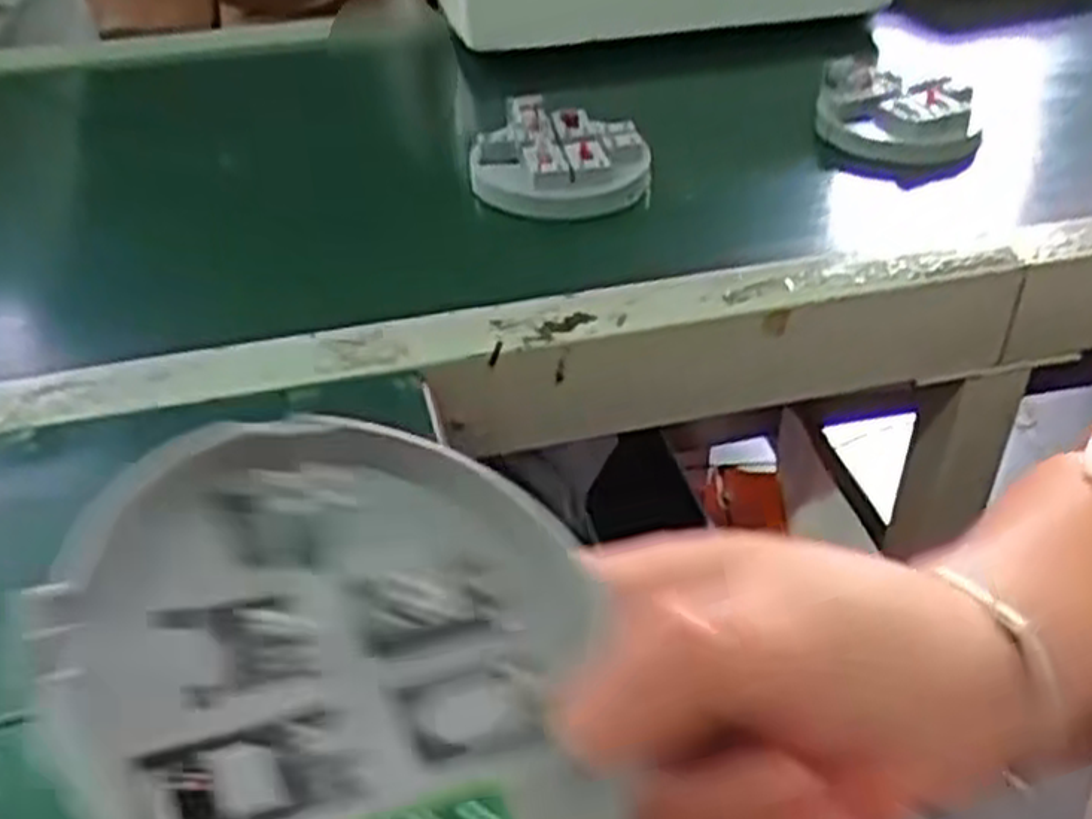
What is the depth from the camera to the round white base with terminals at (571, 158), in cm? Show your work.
Opposite edges: (472, 142), (650, 188)
Real size parallel to the image plane ~ 10.7 cm
Size in pixels = sqrt((650 - 472)**2 + (188 - 142)**2) = 184 px
Focal length ~ 1070 px
Depth = focal length * real size / size in pixels = 1070 * 10.7 / 184 = 62.2 cm
